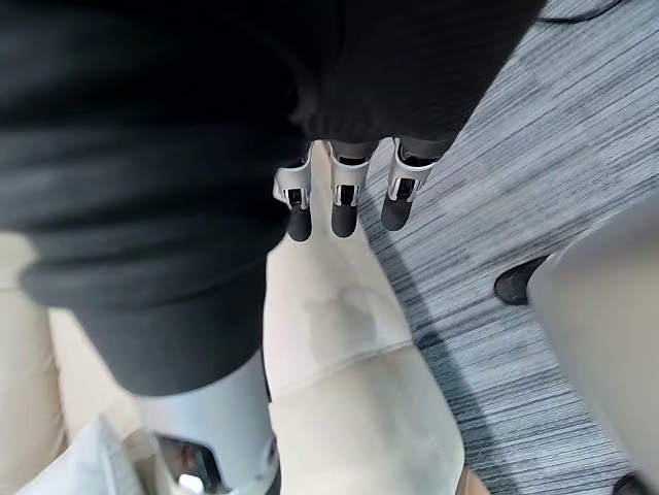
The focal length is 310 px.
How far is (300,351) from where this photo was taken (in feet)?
1.076

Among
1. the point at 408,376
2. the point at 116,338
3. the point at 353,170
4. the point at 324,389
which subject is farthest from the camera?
the point at 408,376

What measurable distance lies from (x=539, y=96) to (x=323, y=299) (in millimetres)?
523

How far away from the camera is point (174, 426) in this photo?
2.51 inches

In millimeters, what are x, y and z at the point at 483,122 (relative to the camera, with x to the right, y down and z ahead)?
(299, -258, 582)

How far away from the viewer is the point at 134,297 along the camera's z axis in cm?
5.2

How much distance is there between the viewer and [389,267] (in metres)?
0.669

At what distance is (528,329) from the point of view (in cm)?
53.2

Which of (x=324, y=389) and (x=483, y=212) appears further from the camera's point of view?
(x=483, y=212)

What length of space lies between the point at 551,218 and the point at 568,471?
1.355 feet

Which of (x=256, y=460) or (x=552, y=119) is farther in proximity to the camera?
(x=552, y=119)

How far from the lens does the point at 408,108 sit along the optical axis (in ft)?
0.239

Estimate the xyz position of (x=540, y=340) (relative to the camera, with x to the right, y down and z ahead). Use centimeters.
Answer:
(36.5, 13.5, 52.5)

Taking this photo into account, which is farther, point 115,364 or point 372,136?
point 372,136

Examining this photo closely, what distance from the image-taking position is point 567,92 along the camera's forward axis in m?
0.516

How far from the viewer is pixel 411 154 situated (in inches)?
4.60

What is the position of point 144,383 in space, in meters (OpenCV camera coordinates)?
(-0.035, 0.024, 0.061)

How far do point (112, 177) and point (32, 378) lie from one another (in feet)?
2.634

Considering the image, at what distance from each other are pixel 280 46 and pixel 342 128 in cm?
3.1

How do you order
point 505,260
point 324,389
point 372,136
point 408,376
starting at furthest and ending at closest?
point 505,260, point 408,376, point 324,389, point 372,136

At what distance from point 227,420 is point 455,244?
60.3 cm

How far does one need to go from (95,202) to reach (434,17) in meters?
0.060

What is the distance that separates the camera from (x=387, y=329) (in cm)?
47.1
